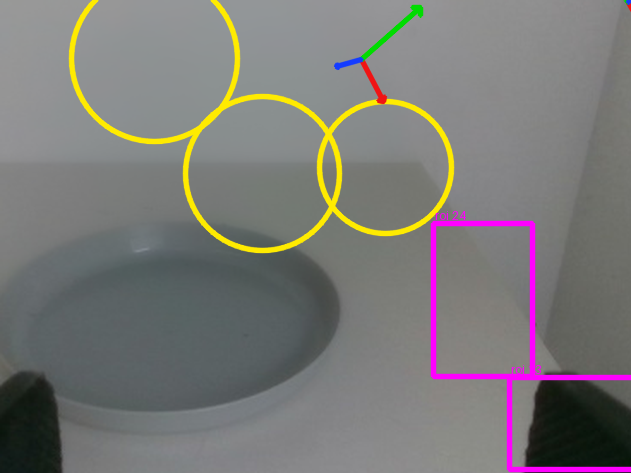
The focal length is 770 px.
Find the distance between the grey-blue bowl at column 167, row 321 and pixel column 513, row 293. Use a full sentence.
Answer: The distance of the grey-blue bowl at column 167, row 321 from pixel column 513, row 293 is about 16.5 inches.
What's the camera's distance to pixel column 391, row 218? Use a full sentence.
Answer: The distance between the lens and pixel column 391, row 218 is 22.5 inches.
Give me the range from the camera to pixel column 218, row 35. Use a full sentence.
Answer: Measured from the camera, pixel column 218, row 35 is 23.2 inches away.
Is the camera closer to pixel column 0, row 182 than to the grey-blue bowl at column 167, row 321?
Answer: no
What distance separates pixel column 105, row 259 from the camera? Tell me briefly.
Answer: Pixel column 105, row 259 is at a depth of 18.8 inches.
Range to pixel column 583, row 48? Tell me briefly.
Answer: The camera depth at pixel column 583, row 48 is 25.3 inches.
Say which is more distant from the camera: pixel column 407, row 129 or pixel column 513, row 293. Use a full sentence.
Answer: Measured from the camera, the farther of pixel column 407, row 129 and pixel column 513, row 293 is pixel column 513, row 293.
